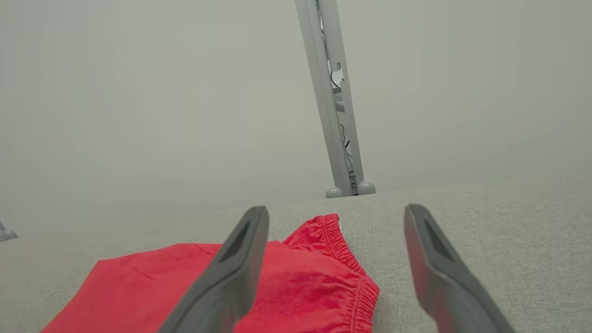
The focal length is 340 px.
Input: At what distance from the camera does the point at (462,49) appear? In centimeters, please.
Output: 58.8
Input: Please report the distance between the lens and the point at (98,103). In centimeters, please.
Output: 77.0
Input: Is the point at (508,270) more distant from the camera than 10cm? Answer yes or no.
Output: Yes.
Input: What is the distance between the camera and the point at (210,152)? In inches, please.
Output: 30.4
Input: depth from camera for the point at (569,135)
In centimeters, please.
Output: 60.8
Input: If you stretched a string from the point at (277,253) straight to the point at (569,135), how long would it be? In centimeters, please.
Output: 66.0
